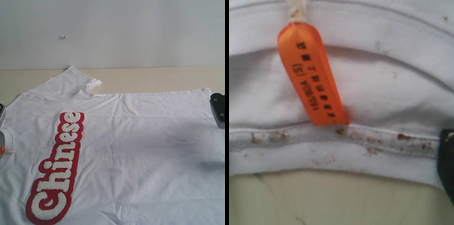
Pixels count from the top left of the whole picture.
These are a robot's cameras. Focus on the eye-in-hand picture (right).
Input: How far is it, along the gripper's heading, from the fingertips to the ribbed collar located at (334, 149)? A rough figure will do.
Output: About 1 cm, forward only.
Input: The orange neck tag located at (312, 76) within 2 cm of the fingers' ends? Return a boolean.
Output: False
